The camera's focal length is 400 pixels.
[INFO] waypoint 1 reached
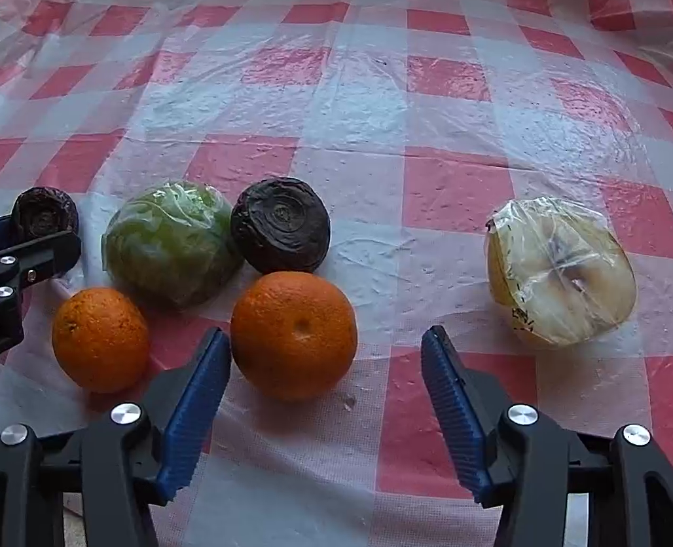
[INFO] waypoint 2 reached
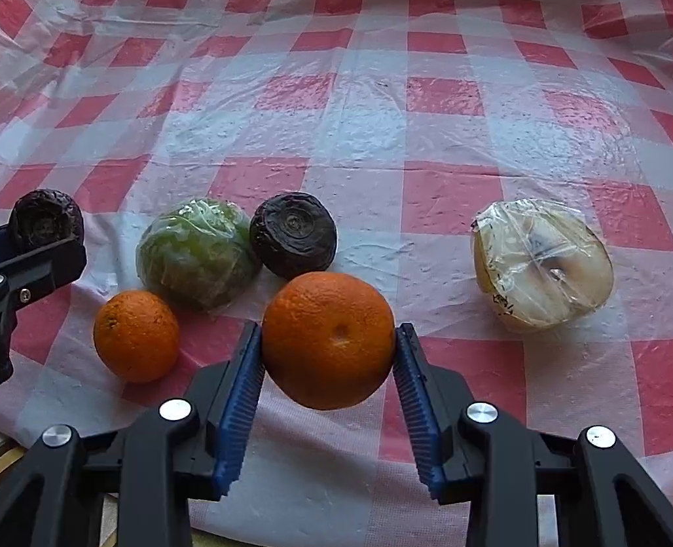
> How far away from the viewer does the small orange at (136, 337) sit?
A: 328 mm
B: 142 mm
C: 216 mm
B: 142 mm
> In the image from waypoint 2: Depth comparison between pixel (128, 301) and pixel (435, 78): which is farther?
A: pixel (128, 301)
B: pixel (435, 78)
B: pixel (435, 78)
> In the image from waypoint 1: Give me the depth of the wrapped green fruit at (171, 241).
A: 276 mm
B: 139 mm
B: 139 mm
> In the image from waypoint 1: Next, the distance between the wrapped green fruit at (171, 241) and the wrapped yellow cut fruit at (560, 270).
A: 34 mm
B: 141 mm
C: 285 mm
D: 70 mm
B: 141 mm
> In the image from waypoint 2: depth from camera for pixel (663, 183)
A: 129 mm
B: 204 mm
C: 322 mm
B: 204 mm
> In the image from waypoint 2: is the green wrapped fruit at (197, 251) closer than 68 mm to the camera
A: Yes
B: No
B: No
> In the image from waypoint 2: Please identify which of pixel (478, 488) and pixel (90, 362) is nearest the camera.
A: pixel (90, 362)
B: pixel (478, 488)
B: pixel (478, 488)
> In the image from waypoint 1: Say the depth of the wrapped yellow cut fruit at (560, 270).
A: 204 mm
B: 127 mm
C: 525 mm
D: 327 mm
B: 127 mm
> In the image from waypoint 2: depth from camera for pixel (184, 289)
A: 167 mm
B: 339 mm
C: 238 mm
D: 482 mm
A: 167 mm
